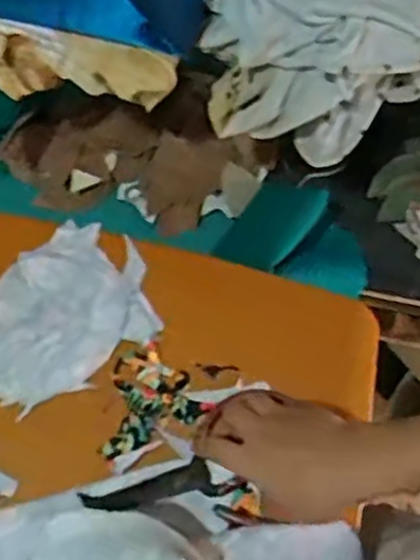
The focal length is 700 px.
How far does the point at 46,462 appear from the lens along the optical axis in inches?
23.88

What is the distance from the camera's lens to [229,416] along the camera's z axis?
0.570m

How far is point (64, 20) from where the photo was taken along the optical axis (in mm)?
573

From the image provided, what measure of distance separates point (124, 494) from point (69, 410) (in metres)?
0.087

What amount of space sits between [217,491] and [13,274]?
0.273 metres

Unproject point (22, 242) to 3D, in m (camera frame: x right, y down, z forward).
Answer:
(-0.188, -0.038, 0.714)

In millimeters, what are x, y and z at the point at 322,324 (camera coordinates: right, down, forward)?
(99, 38, 635)

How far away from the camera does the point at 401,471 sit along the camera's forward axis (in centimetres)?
47.2

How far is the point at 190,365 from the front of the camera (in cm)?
63.4

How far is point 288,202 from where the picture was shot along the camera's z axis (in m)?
0.742

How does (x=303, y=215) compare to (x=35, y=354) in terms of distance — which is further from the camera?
(x=303, y=215)

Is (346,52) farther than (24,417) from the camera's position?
No

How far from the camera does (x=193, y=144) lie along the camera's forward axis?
0.842m

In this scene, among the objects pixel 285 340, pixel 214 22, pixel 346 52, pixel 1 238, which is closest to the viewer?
pixel 346 52

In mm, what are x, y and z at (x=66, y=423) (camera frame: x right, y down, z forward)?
(-120, 118, 617)

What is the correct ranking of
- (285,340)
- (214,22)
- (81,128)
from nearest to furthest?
(214,22) → (285,340) → (81,128)

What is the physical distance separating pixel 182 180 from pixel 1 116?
9.01 inches

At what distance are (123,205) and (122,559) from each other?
1.484 feet

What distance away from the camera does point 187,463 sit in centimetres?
59.5

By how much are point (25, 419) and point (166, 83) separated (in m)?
0.309

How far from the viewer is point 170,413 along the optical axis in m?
0.616

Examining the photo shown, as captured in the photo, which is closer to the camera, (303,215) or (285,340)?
(285,340)

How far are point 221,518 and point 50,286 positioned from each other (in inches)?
9.96
